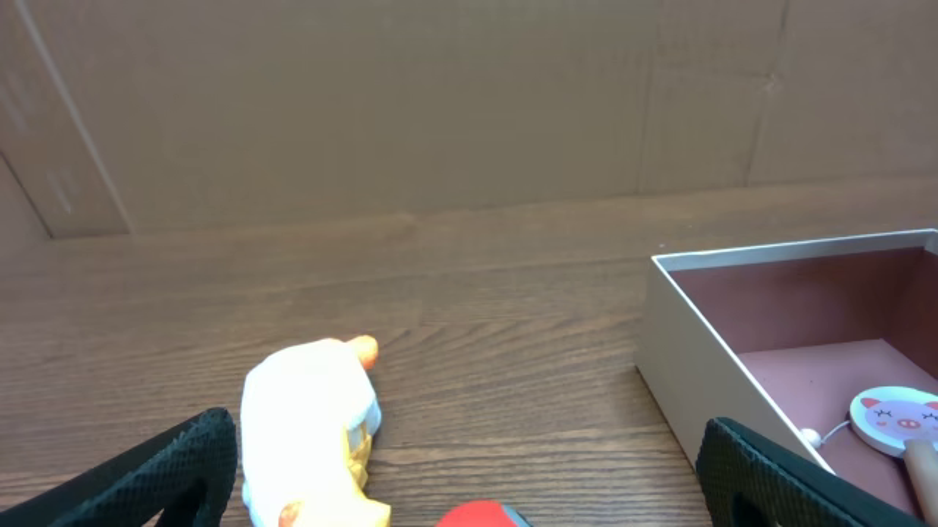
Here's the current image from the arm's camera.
Which way is the pig-face rattle at column 894, row 410 from the fingertips, left or right, and how far in mm?
249 millimeters to the right
Measured only along the gripper's pointing direction, how far away from the fingertips is the pig-face rattle at column 894, row 410 in mm?
141 millimeters
